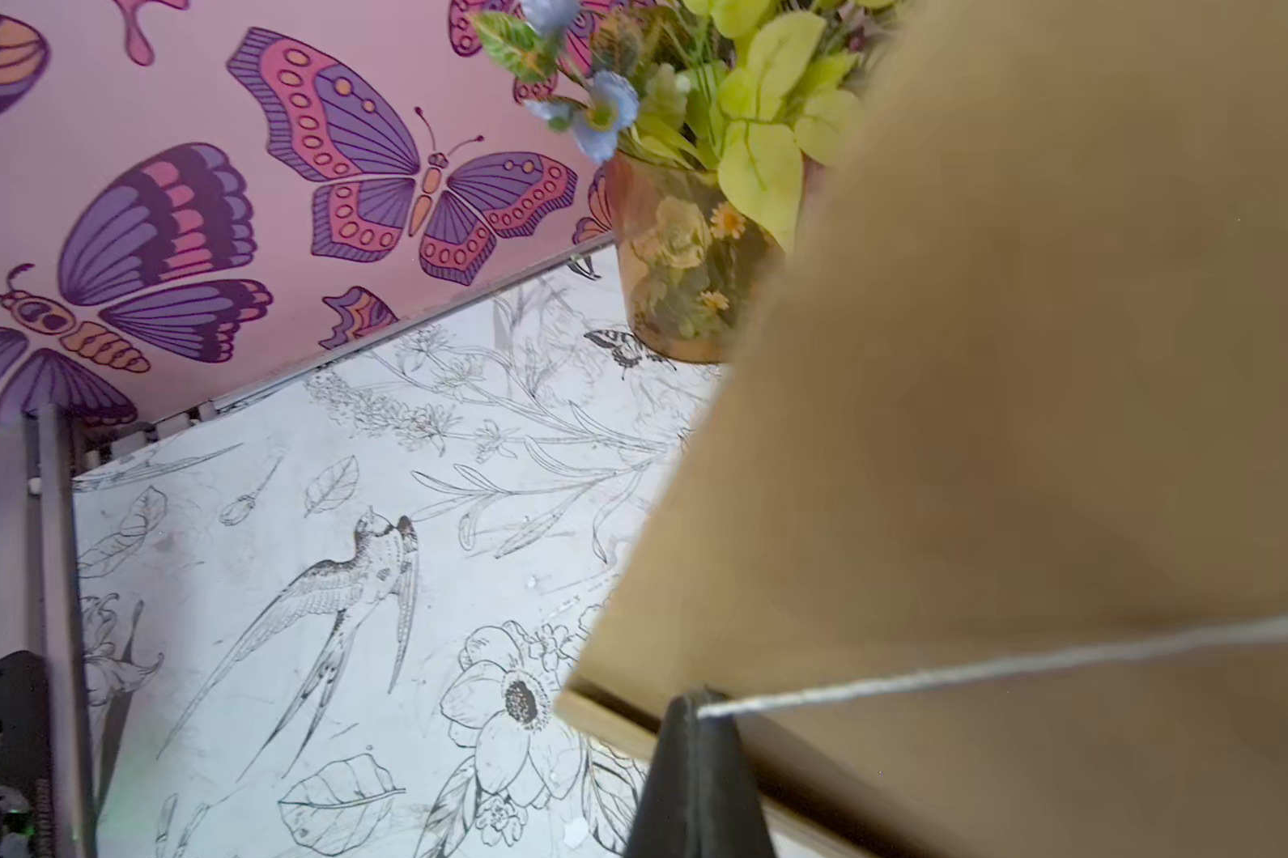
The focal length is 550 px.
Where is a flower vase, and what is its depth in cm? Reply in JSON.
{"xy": [695, 256], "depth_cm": 39.5}
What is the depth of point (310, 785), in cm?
27.6
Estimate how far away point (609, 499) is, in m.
0.38
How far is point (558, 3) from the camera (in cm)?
31.2
